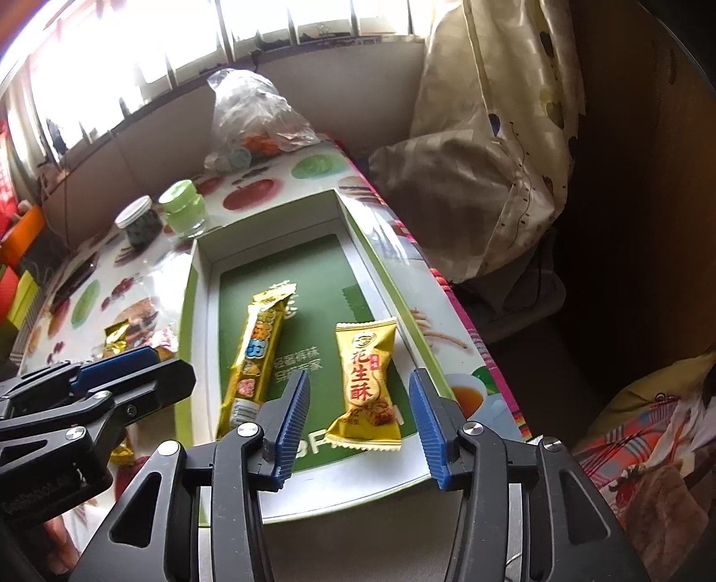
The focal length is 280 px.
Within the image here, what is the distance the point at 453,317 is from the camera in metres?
0.184

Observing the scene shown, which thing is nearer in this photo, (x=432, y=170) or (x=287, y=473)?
(x=287, y=473)

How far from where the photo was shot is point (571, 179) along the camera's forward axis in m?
0.399

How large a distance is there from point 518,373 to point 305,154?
75.9 centimetres

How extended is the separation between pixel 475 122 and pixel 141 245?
0.660 metres

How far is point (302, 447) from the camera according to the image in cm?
14.0

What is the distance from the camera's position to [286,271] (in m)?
0.231

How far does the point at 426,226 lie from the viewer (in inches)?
21.12

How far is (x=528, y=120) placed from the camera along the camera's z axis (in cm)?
33.0

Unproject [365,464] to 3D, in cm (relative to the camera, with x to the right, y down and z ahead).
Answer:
(0.5, 8.6, 13.1)

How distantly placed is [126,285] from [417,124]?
639mm

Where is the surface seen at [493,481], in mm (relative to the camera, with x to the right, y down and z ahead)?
(35, 45, 54)

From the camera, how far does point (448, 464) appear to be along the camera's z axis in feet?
0.221

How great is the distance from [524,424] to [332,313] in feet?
0.489

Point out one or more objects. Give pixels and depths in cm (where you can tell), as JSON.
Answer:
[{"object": "shallow green-and-white box", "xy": [340, 215]}, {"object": "clear plastic bag", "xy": [255, 112]}, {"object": "short yellow peanut candy pack", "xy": [367, 381], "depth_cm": 14.0}, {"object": "long gold snack bar", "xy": [257, 354], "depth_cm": 15.8}, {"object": "green jar", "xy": [182, 208], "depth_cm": 28.4}, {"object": "dark jar", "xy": [139, 222], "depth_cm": 30.5}]

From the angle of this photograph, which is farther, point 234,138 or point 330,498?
point 234,138

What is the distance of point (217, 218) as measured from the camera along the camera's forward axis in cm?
32.5

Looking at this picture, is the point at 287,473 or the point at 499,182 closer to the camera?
the point at 287,473
